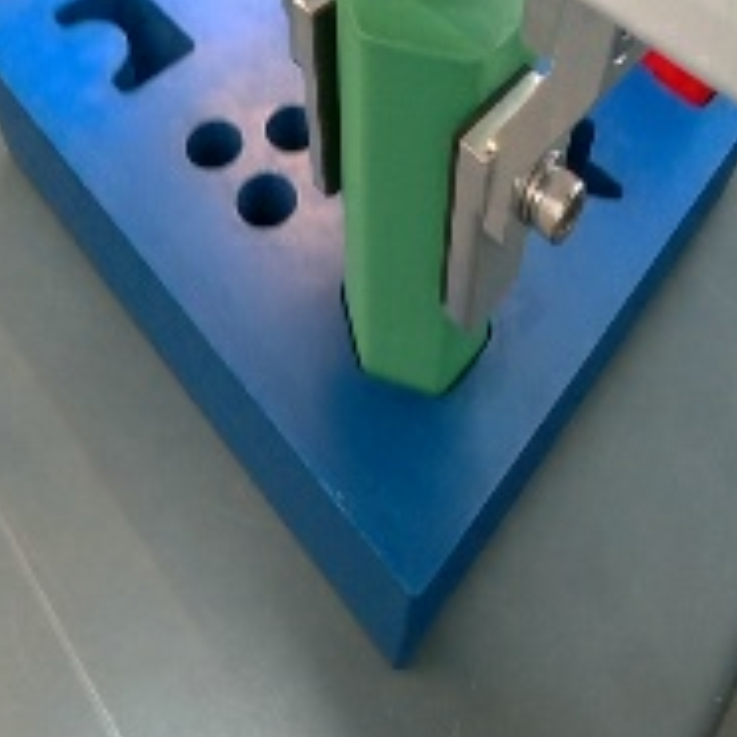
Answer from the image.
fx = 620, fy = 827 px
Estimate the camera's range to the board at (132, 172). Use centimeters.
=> 20.0 cm
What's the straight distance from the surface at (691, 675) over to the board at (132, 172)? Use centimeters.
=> 21.0 cm
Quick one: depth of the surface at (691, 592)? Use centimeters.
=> 19.6 cm
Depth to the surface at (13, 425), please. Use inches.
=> 8.3 in
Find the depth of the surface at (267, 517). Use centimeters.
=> 20.1 cm
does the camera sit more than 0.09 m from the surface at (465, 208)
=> yes
